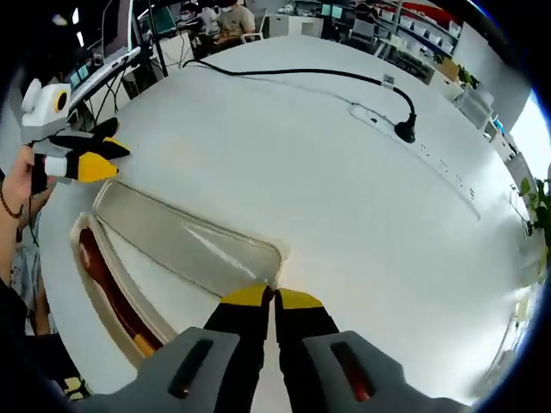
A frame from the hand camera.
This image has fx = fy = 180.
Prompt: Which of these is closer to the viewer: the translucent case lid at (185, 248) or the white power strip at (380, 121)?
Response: the translucent case lid

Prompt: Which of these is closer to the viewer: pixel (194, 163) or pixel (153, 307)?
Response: pixel (153, 307)

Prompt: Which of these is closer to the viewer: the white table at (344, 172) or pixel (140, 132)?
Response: the white table at (344, 172)

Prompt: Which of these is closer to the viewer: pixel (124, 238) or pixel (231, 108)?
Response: pixel (124, 238)

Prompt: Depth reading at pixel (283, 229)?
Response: 14.7 cm

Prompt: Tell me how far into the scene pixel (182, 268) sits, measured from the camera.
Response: 13.0 cm

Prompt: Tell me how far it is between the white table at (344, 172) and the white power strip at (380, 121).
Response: 13.8 cm

